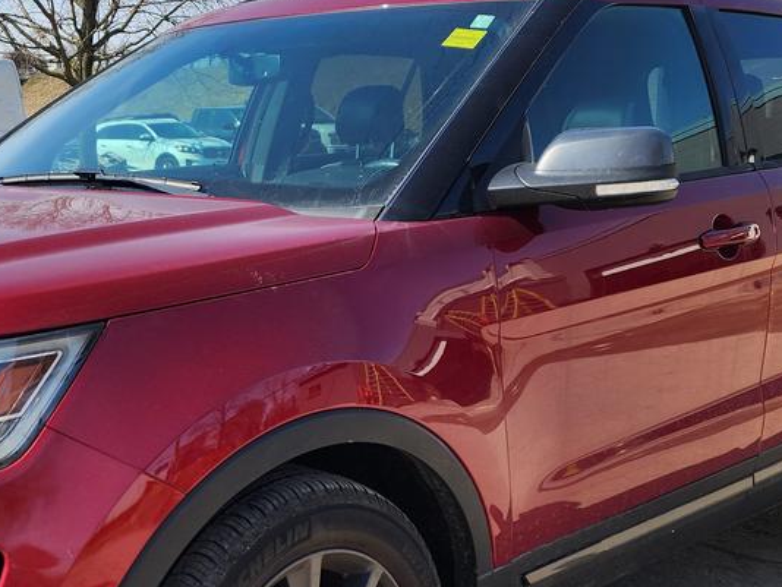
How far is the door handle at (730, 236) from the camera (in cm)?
278.8
